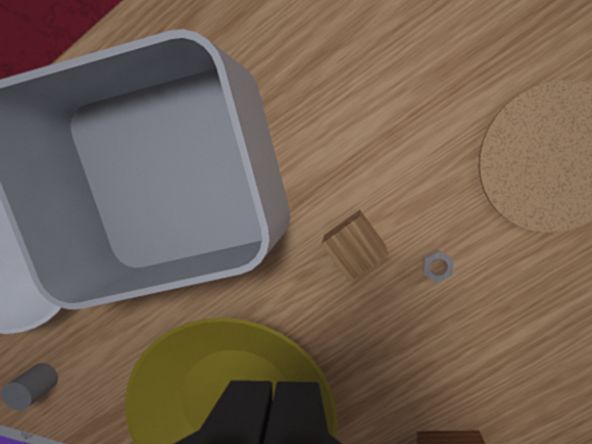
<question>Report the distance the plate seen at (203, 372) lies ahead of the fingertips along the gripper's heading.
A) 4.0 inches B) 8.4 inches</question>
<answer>B) 8.4 inches</answer>
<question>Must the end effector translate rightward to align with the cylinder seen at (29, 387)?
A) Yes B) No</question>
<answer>B) No</answer>
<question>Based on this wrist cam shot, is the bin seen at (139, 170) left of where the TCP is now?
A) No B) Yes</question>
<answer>B) Yes</answer>
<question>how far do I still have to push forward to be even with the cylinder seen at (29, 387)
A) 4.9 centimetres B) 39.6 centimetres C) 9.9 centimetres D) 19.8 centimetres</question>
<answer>D) 19.8 centimetres</answer>
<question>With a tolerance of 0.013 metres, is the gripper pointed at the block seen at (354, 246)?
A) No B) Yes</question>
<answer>A) No</answer>
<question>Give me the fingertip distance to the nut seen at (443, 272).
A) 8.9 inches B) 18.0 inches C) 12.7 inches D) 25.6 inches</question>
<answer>A) 8.9 inches</answer>
